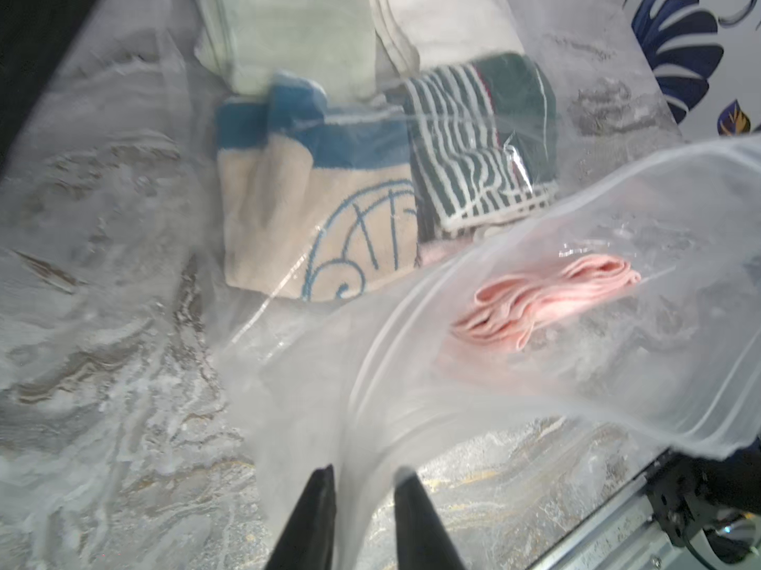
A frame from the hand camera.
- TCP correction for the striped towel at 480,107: Right 13.4 centimeters / up 8.2 centimeters
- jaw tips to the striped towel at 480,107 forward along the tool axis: 40.0 centimeters
